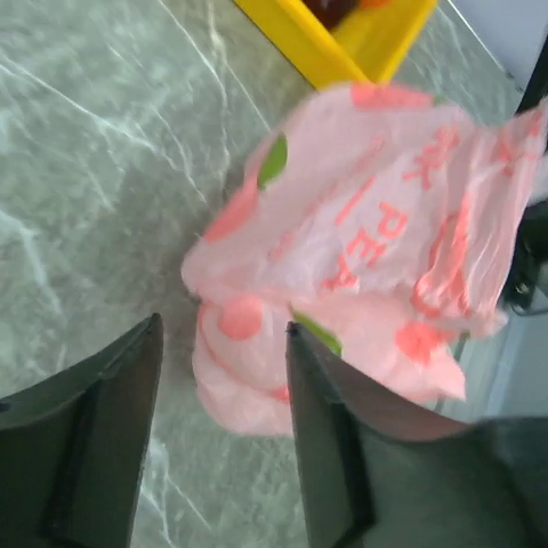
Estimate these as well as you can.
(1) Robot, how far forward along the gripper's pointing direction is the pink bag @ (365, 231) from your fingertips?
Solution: 93 mm
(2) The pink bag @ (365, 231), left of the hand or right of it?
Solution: right
